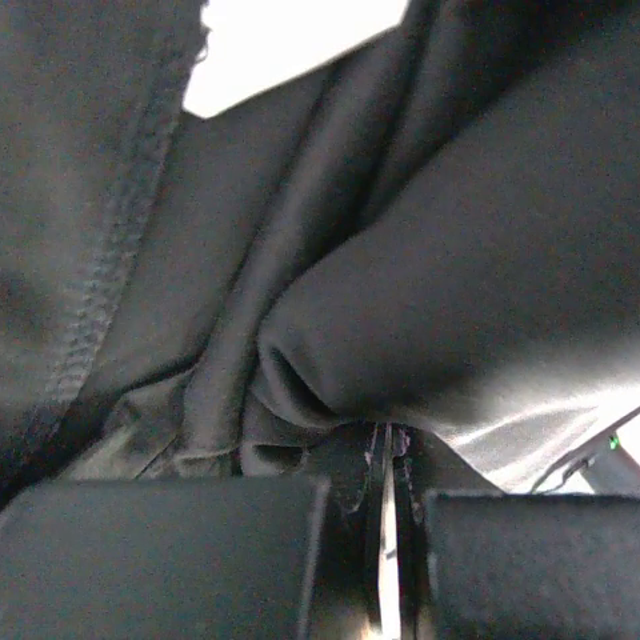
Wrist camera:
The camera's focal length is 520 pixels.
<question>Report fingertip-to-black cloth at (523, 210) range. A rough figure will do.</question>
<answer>70 mm</answer>
